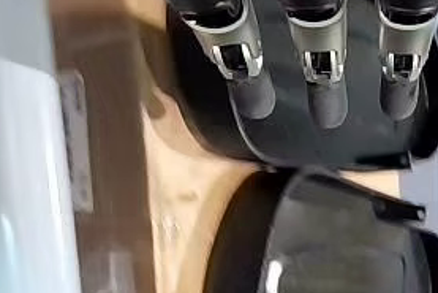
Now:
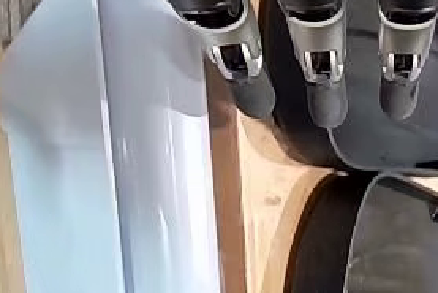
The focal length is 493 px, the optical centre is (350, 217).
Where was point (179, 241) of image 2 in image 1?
[18, 244]
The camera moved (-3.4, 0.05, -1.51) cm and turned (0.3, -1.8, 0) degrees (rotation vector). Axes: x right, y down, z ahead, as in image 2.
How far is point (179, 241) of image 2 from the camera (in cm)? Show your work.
Match in image 1: (18, 244)
Lens distortion: small
Without the rotation = (18, 244) rotated by (-0.3, 1.8, 0) degrees = (40, 246)
Shift in x = 40 - 179 = -139 px
Pixels from centre = 40 - 350 = -310 px
Depth = (focal length * move right - pixels from centre * move ahead) / shift = (493 * (-3.4) - (-310) * (-1.51)) / (-139) = (-1676.2 - 468.1) / (-139) = -2144.3 / (-139) = 15.4 cm
